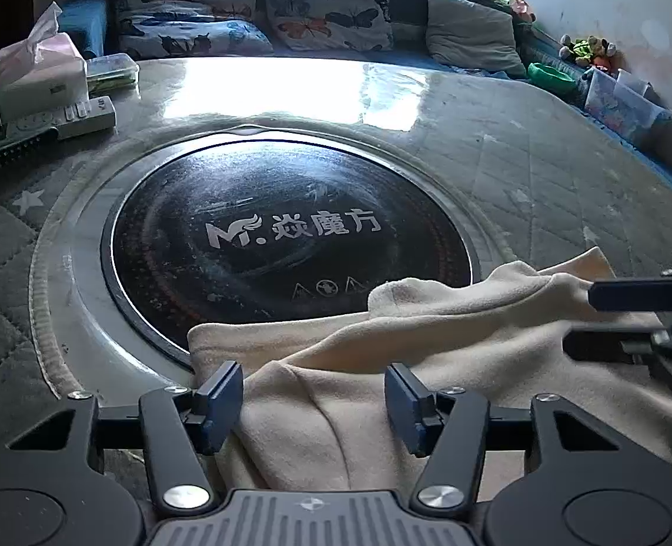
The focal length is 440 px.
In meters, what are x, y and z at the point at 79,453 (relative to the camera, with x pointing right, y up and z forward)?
(-0.046, -0.033, 0.064)

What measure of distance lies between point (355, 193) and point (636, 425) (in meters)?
0.242

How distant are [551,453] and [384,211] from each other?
25.0cm

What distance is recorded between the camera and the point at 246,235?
0.858ft

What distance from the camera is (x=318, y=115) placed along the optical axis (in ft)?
1.322

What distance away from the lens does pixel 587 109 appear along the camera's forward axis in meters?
1.888

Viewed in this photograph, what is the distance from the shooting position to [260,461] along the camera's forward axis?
14.5cm

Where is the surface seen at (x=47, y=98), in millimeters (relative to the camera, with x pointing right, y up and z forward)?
(-249, 151, 296)

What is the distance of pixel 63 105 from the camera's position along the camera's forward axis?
1.016 feet

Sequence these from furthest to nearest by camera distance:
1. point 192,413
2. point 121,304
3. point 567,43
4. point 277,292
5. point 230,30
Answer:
point 567,43, point 230,30, point 277,292, point 121,304, point 192,413

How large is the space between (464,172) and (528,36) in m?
2.550

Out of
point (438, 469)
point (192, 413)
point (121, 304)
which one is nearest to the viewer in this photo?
point (438, 469)

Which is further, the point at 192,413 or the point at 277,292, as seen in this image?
the point at 277,292

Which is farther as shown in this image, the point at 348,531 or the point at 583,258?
the point at 583,258

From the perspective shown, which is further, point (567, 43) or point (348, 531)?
point (567, 43)

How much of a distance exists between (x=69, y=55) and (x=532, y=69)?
2.300m

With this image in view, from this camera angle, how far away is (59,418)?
77 millimetres

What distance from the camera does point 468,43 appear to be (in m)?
2.036

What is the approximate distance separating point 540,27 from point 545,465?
120.30 inches

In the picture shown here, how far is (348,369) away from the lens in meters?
0.181

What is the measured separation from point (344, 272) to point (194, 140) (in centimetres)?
17.9

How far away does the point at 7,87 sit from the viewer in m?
0.268

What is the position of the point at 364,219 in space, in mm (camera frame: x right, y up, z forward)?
(19, 37, 296)
